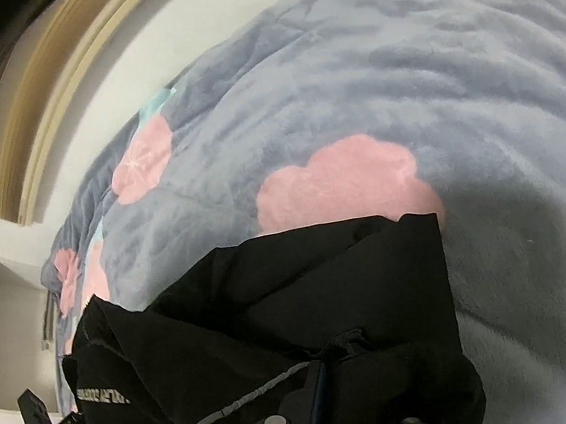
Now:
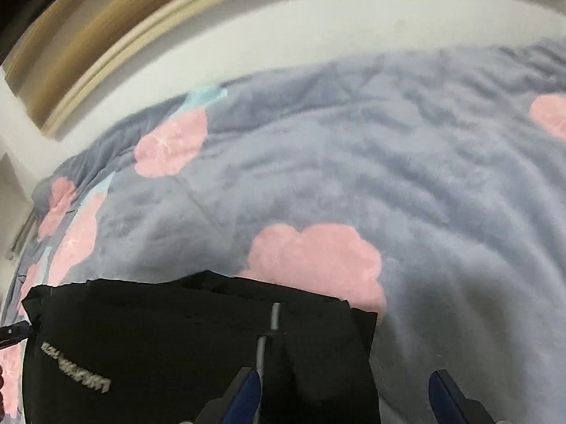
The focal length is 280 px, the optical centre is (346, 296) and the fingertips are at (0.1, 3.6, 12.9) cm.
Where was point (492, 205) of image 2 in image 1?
[506, 60]
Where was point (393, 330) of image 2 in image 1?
[462, 229]
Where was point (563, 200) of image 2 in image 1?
out of view
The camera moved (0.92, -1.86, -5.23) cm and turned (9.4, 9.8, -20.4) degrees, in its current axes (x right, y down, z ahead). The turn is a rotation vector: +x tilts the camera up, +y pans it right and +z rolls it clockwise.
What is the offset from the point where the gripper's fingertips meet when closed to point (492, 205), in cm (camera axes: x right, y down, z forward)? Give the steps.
Match in image 1: (506, 60)
Lens distortion: too large to triangulate
Depth by eye: about 22.1 cm
Right of the camera: about 13.4 cm
Down from the camera: about -8.4 cm
Offset = (right, down, depth) - fingertips = (13.4, -8.4, 22.1) - (0.1, 3.6, 12.9) = (13.3, -12.0, 9.2) cm
If I closed now, would that point be between the fingertips? no
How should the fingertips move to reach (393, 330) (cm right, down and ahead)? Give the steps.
Match in image 1: (462, 229)
Lens distortion: too large to triangulate
Depth by eye: about 20.4 cm
Right of the camera = (x - centre x) * depth / focal length = (393 - 346) * 20.4 / 280 = 3.4 cm
Down from the camera = (y - centre y) * depth / focal length = (330 - 296) * 20.4 / 280 = 2.5 cm
Offset = (right, down, depth) - fingertips = (3.4, 2.5, 20.4) - (0.1, 3.6, 12.9) = (3.3, -1.1, 7.5) cm
If I closed now, would that point be between the fingertips? no
